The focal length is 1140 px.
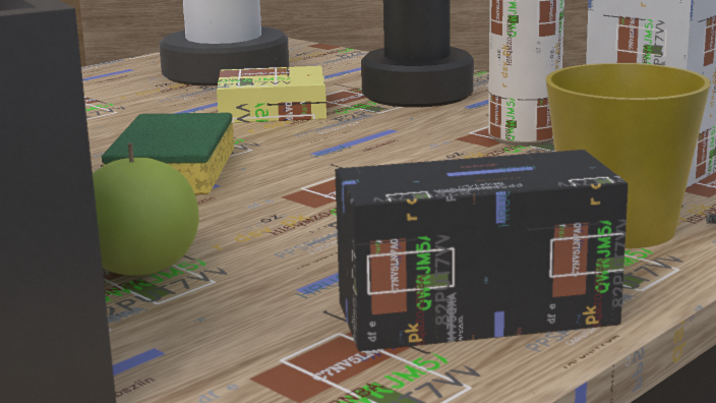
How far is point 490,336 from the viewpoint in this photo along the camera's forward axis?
1.753 ft

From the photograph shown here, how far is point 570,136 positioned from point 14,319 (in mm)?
321

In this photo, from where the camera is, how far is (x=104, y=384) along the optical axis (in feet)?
1.54

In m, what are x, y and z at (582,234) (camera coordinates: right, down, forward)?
(0.103, 0.015, 0.526)

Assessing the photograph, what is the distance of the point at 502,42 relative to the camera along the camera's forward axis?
81.1cm

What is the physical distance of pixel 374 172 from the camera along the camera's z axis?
54.5cm

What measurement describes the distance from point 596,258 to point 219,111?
1.479 feet

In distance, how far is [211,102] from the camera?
983mm

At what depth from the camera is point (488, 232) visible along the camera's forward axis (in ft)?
1.70

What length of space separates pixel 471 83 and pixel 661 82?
1.023ft

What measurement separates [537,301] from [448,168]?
76mm

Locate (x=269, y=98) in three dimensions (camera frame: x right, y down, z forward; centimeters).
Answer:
(-7.1, -8.3, 91.0)

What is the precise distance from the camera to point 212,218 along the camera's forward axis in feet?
2.31

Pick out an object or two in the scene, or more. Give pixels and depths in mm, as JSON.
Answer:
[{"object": "box", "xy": [479, 247], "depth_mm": 519}, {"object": "sponge", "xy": [180, 145], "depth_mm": 758}, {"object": "can", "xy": [524, 45], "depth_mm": 804}, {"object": "cup", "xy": [634, 133], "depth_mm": 605}]

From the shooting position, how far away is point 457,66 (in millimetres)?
945
